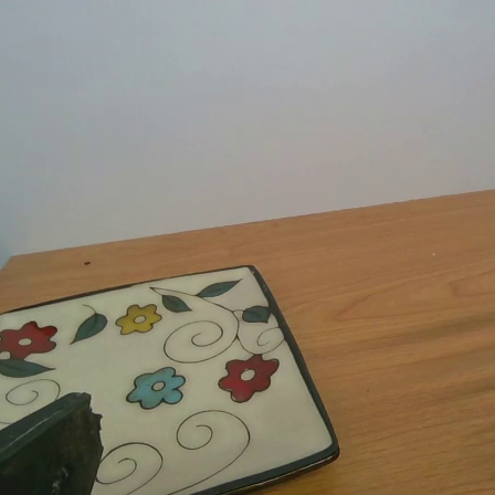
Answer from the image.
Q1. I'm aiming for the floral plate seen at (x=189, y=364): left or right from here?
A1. Should be left.

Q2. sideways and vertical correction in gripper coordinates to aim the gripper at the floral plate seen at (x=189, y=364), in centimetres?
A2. To center the floral plate seen at (x=189, y=364) on the tool axis, the gripper moves 7.4 centimetres left and 10.9 centimetres down.

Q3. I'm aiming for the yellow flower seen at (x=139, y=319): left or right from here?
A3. Should be left.

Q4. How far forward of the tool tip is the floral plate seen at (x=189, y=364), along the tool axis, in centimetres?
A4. The floral plate seen at (x=189, y=364) is 16.3 centimetres ahead.

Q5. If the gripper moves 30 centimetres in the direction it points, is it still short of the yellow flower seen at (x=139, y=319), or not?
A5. no

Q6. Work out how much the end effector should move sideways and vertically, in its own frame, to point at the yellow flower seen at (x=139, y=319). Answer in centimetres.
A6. The alignment correction needed for the yellow flower seen at (x=139, y=319) in gripper coordinates is 12.5 centimetres left and 10.7 centimetres down.

